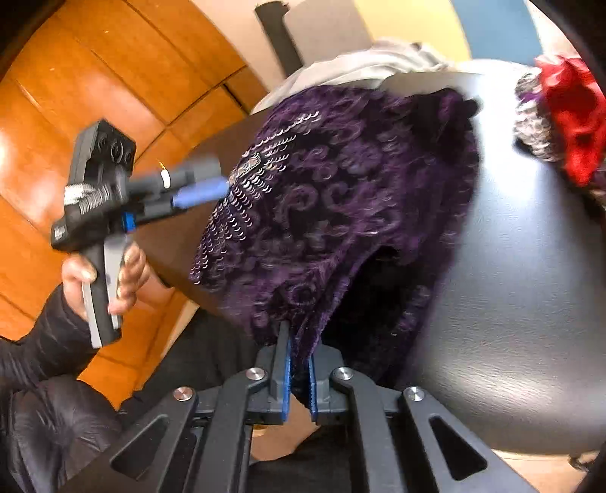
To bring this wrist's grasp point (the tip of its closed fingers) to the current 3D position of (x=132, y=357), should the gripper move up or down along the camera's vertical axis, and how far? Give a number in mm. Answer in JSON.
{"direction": "down", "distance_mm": 693}

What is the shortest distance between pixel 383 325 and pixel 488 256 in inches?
3.58

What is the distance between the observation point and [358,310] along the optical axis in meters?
0.152

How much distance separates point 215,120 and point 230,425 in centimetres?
143.0

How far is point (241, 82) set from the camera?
113.2 centimetres

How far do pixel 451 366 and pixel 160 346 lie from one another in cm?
197.7

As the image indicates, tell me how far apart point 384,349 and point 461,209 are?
0.119 metres

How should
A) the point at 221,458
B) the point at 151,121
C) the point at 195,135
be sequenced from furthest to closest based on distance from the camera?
the point at 195,135, the point at 151,121, the point at 221,458

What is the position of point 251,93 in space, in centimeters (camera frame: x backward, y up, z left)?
(-120.9, 113.2, 31.2)

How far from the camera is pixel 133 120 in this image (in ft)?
2.485

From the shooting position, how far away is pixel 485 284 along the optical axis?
0.116 m

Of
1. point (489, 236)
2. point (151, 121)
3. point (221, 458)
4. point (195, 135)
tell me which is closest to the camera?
point (221, 458)

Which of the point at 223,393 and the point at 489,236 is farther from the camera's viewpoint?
the point at 489,236

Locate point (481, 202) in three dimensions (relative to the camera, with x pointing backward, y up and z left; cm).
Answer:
(-13.8, 5.0, -14.6)

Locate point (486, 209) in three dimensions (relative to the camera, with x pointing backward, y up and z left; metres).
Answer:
(-0.134, 0.043, -0.147)

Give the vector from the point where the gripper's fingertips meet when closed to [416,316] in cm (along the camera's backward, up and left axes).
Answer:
(-0.3, 0.4, -7.4)

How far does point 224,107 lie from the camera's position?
3.606ft

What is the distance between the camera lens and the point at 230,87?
108.8 centimetres

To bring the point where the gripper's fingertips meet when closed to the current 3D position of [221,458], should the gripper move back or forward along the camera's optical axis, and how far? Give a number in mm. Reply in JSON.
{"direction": "back", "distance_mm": 88}

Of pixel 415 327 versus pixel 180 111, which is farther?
pixel 180 111

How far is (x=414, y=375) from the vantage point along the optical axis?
11.7cm

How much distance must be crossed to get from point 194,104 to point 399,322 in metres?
1.401

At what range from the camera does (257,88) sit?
4.070 feet

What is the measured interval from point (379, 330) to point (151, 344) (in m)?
1.910

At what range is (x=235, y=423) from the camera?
0.055 metres

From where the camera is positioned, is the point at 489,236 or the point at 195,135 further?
the point at 195,135

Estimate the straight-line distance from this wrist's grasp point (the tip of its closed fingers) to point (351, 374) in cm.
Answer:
5.5
